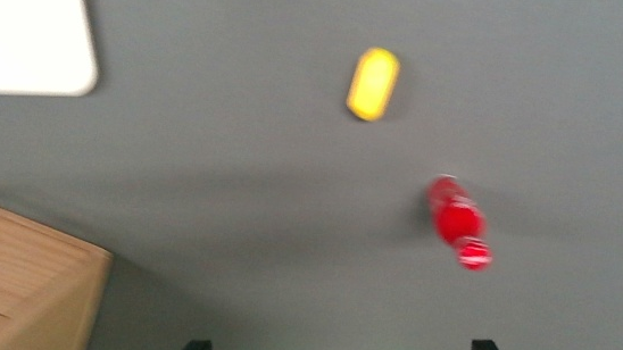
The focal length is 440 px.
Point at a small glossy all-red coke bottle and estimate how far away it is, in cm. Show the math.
Location: (458, 219)
Edge pixels: (441, 237), (479, 209)
Size in pixels = sqrt((479 - 441)^2 + (237 - 209)^2) = 47 px
Physical size: about 5.3 cm
Depth = focal length * physical size / size in pixels = 440 * 5.3 / 47 = 49.6 cm
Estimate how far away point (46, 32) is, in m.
0.510
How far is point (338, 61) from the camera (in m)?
0.528
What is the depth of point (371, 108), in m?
0.504
